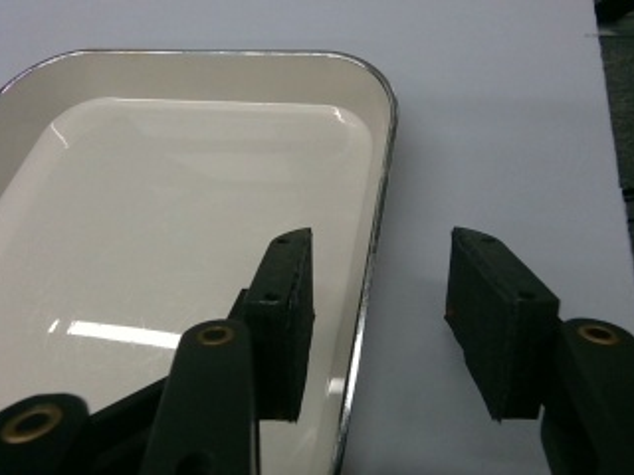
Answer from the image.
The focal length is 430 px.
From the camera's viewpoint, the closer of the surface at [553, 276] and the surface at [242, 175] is the surface at [553, 276].
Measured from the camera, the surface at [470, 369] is 3.5 inches away.
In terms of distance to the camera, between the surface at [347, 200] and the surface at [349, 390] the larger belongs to the surface at [347, 200].
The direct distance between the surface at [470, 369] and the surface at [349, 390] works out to 1.1 inches.
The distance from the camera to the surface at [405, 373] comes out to 4.3 inches.
